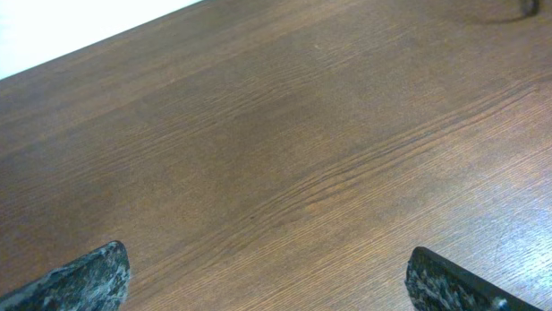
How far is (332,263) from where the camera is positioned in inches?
13.39

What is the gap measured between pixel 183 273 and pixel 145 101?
26.0cm

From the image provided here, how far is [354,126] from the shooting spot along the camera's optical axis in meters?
0.410

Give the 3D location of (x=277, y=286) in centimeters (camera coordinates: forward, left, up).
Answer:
(33.3, -0.2, -15.0)

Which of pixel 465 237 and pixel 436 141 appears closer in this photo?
pixel 465 237

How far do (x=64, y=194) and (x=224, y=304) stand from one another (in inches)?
10.32

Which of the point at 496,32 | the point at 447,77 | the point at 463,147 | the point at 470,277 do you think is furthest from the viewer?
the point at 496,32

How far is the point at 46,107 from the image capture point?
1.464 ft

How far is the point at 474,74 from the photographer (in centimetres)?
43.5

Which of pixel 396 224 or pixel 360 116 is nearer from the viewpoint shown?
pixel 396 224

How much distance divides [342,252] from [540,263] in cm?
22.5

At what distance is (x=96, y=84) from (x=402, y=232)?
49.8 cm

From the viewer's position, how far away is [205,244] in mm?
355

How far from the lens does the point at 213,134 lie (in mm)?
414

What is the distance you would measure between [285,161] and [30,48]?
1.463 ft

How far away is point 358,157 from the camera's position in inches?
15.39

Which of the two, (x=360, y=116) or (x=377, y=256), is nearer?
(x=377, y=256)

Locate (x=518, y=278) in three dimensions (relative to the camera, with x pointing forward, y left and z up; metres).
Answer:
(0.326, -0.274, -0.138)

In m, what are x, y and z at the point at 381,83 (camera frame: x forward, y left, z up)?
(0.436, -0.158, 0.107)

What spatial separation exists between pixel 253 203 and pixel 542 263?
0.342 meters

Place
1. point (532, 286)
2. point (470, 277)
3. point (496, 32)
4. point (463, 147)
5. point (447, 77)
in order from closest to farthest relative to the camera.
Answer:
point (470, 277) → point (532, 286) → point (463, 147) → point (447, 77) → point (496, 32)

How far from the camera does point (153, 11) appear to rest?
500 millimetres

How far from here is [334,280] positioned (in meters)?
0.333
